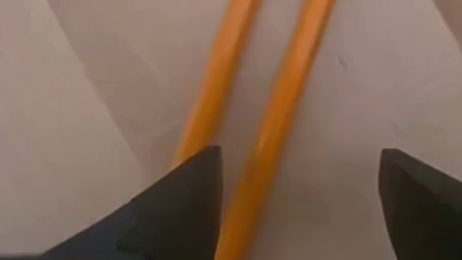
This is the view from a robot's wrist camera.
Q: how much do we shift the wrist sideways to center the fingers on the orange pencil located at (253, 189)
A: 0.5 in to the left
